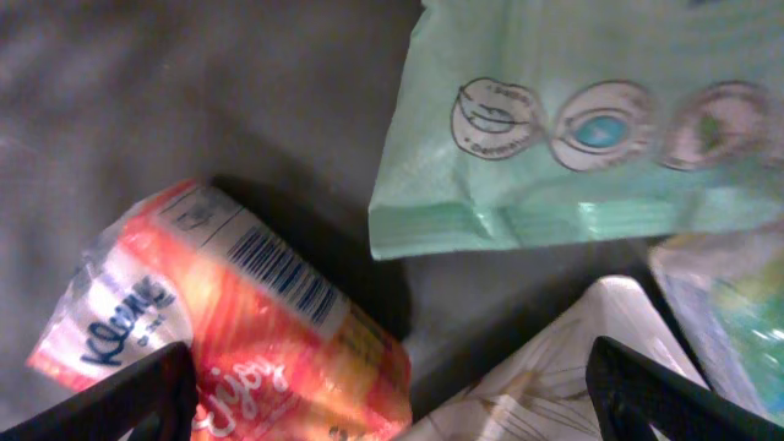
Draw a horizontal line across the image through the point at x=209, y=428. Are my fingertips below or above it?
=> above
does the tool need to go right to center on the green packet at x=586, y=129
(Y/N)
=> Y
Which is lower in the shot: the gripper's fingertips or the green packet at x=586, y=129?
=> the gripper's fingertips
